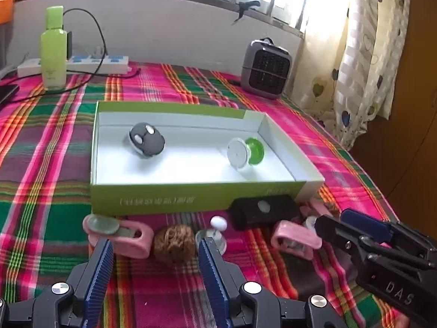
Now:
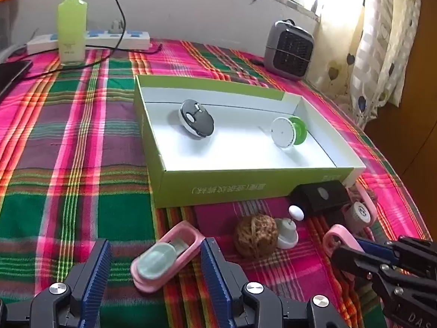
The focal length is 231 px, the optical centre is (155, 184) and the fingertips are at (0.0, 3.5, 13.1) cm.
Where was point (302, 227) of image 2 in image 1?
[238, 238]
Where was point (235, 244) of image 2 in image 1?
[154, 251]
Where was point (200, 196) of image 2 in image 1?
[129, 207]
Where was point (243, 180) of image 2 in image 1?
[171, 193]
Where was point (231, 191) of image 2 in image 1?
[159, 203]
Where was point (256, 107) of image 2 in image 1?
[219, 126]
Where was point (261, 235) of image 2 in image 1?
[173, 243]
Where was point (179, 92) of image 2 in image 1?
[139, 115]
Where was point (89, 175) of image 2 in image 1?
[46, 188]
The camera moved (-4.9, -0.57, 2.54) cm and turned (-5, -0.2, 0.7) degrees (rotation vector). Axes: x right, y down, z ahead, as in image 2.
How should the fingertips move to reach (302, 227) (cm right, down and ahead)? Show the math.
Same point in image 1: (238, 238)
Lens distortion: too large to triangulate
Depth ≈ 16.1 cm
Right of the camera ≈ 12.2 cm
Down from the camera ≈ 3.5 cm
From the fingertips = (right, down, depth) - fingertips = (12.2, 3.5, 16.1) - (0.0, 3.5, 13.1) = (12.2, 0.0, 3.0) cm
Would closing now pinch that exact spot? no
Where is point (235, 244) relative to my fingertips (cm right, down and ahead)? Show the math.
Same point in image 1: (154, 251)
Lens distortion: small
With the camera's turn undone = (154, 251) rotated by (5, 0.2, -0.7) degrees = (155, 230)
Shift in x = 155 - 235 = -80 px
Pixels from centre = 155 - 155 = 0 px
Depth = (focal length * move right - pixels from centre * move ahead) / shift = (231 * (-4.9) - 0 * 2.54) / (-80) = (-1131.9 - 0) / (-80) = -1131.9 / (-80) = 14.1 cm
Right of the camera ≈ 5.2 cm
Down from the camera ≈ 3.9 cm
From the fingertips = (right, down, depth) - fingertips = (5.2, 3.9, 14.1) - (0.0, 3.5, 13.1) = (5.2, 0.4, 1.0) cm
Would closing now pinch that exact spot? no
